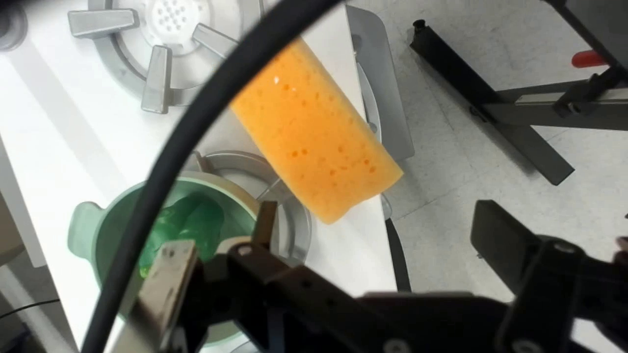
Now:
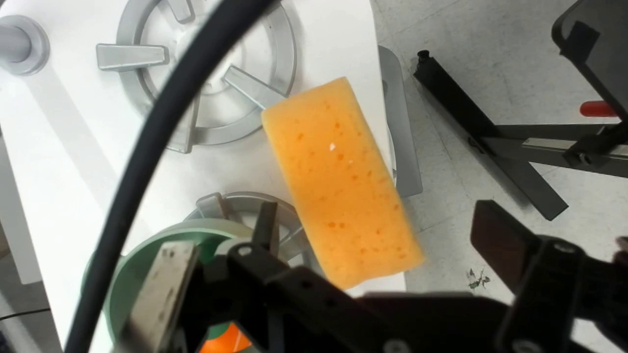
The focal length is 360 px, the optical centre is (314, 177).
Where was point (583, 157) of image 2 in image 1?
[572, 106]
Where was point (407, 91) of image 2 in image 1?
[405, 64]
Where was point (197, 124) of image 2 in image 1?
[171, 86]
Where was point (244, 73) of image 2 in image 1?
[214, 31]
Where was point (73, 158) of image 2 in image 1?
[59, 128]
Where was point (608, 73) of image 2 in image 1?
[590, 14]
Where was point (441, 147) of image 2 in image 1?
[442, 118]
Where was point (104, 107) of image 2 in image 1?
[84, 76]
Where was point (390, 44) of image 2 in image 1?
[385, 17]
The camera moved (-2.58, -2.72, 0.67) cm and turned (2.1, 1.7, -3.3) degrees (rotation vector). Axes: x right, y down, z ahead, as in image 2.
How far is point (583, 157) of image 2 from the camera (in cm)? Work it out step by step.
In image 1: (572, 106)
Lens distortion: small
Without the rotation = (572, 106) rotated by (-2.1, -1.7, 3.3) degrees = (558, 135)
Parallax in x = 558 - 583 = -25 px
Pixels from centre = 558 - 314 = 244 px
Depth = (focal length × move right - pixels from centre × move ahead) / parallax = (360 × (-2.58) - 244 × 0.67) / (-25) = (-928.8 - 163.48) / (-25) = -1092.28 / (-25) = 43.7 cm
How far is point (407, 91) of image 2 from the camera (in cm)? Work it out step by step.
In image 1: (405, 64)
Lens distortion: small
Without the rotation = (405, 64) rotated by (-2.1, -1.7, 3.3) degrees = (399, 84)
Parallax in x = 399 - 407 = -8 px, too small to triangulate
Depth ≈ 115.7 cm
